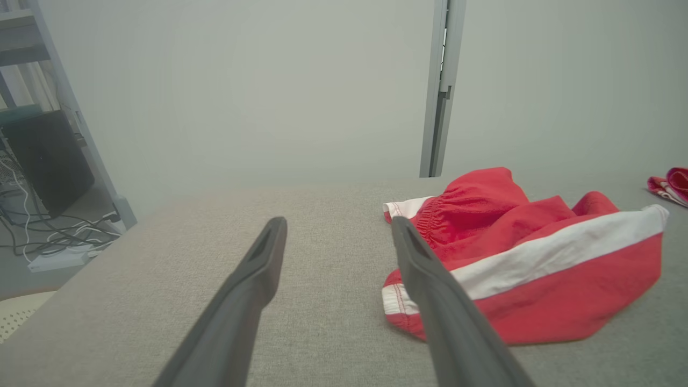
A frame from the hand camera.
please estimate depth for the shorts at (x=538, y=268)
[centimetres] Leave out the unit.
20.5
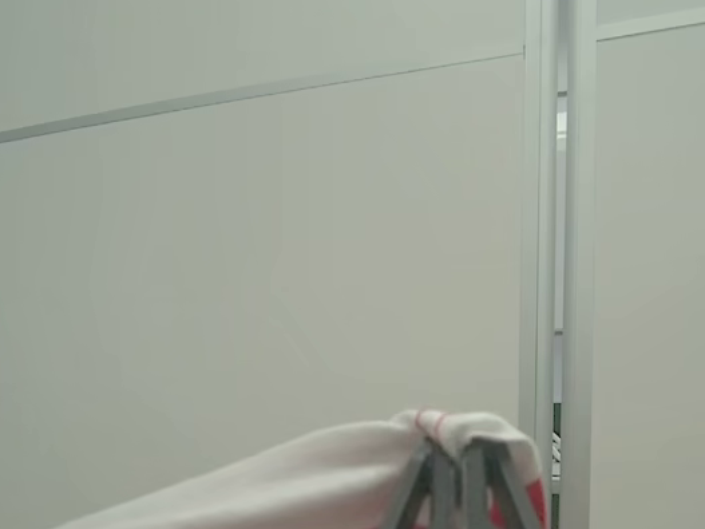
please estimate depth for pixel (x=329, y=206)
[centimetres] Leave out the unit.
86.0
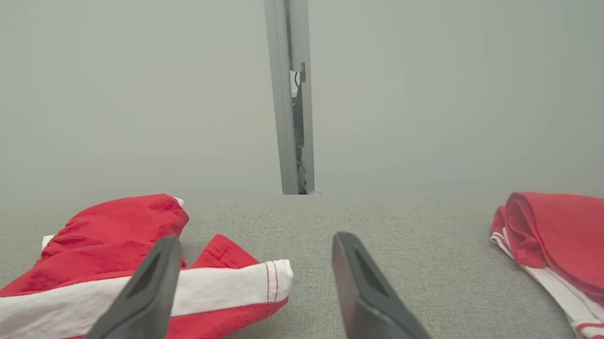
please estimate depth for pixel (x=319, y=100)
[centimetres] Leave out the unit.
75.1
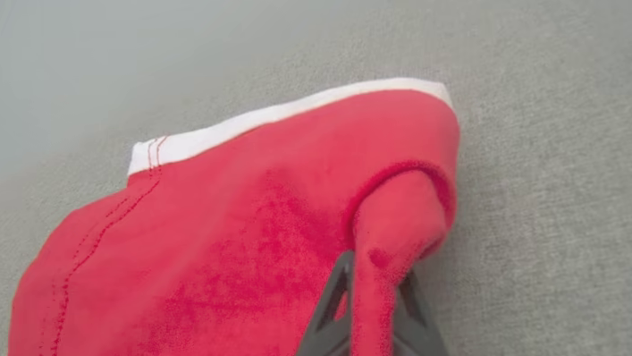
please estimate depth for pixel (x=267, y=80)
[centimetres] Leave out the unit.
29.0
